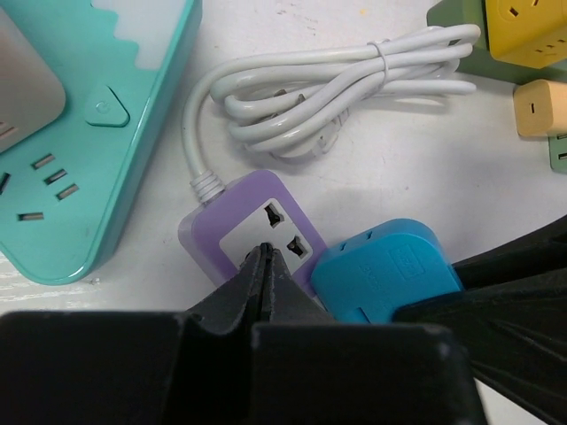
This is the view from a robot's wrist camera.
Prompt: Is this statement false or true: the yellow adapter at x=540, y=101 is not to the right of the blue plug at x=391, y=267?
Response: False.

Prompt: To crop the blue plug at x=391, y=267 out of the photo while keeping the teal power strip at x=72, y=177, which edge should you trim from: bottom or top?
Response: Bottom.

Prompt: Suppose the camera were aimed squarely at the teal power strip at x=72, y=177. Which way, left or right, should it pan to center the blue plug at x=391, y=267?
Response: Right.

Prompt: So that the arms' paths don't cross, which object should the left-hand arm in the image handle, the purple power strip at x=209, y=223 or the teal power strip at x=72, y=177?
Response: The teal power strip.

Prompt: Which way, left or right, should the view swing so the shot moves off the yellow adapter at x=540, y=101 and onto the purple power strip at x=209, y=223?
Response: Left.

